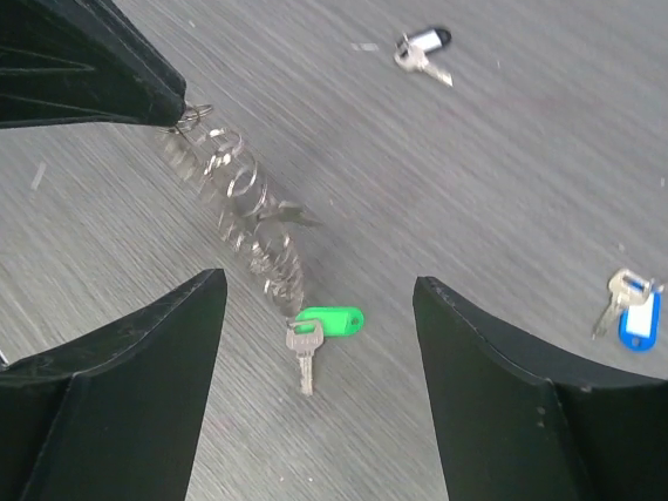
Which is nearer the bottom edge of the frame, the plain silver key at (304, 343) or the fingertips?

the plain silver key at (304, 343)

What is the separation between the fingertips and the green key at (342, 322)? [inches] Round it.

~7 inches

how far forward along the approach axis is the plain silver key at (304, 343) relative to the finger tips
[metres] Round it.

~0.06 metres

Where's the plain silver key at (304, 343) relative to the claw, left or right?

left

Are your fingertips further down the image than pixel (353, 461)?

no

